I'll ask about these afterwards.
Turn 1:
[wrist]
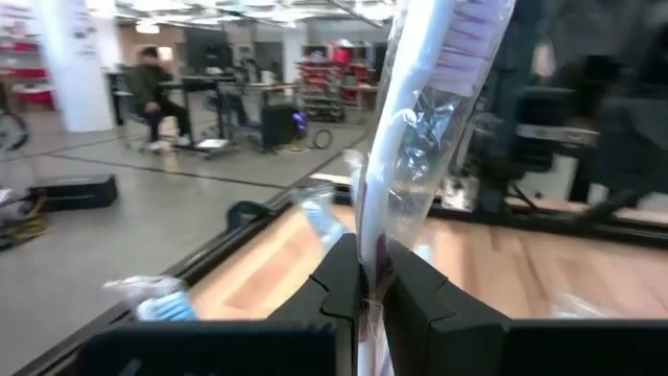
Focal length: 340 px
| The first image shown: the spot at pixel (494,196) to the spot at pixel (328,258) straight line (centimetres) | 56.5 |
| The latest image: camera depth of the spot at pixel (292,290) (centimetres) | 43.6 |
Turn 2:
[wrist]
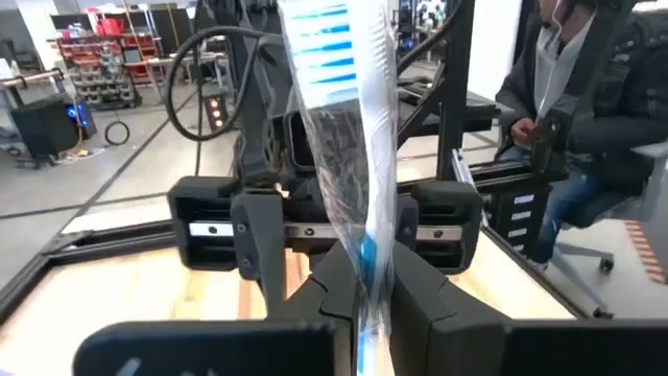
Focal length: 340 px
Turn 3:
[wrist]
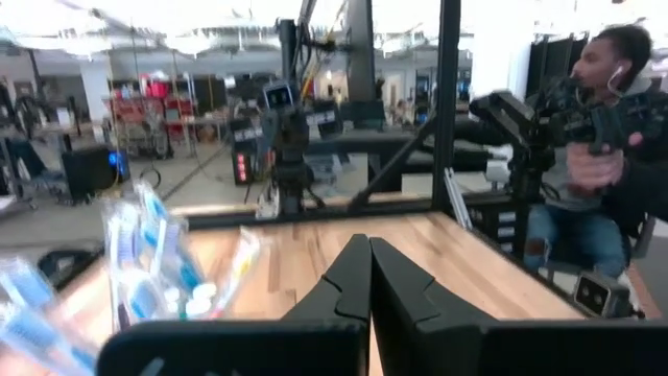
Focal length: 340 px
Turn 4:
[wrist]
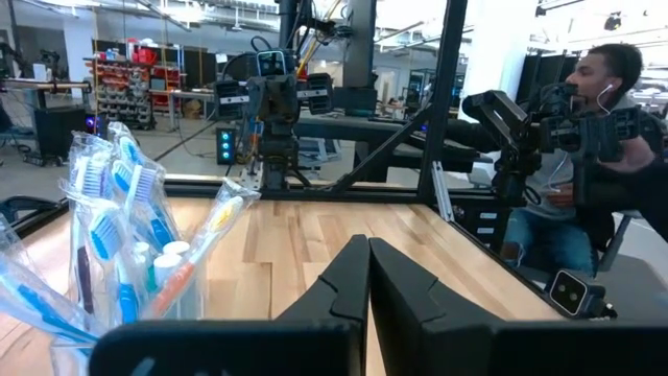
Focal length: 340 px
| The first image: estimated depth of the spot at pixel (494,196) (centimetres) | 58.2 |
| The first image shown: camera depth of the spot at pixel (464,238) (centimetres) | 56.2 |
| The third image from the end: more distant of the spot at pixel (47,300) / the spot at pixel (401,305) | spot at pixel (47,300) |
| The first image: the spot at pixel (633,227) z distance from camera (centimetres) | 55.6 |
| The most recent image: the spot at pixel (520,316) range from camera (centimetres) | 40.7 |
